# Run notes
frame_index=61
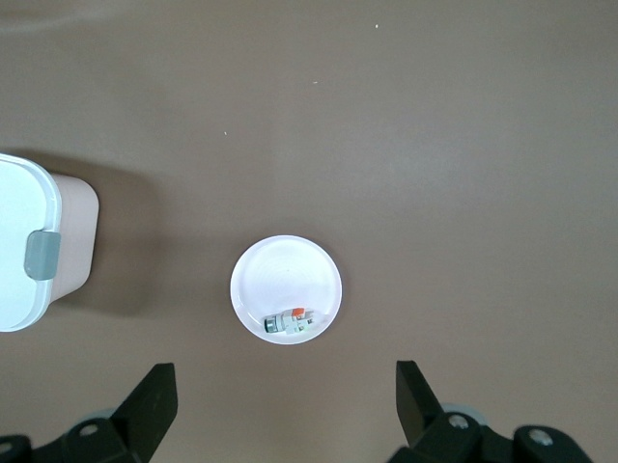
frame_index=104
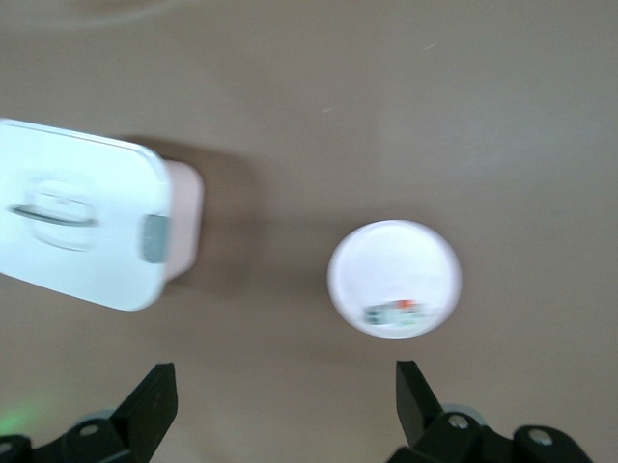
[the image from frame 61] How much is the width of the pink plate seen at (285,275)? Approx. 18.5 centimetres.
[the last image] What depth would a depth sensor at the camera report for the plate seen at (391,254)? Approx. 57.0 centimetres.
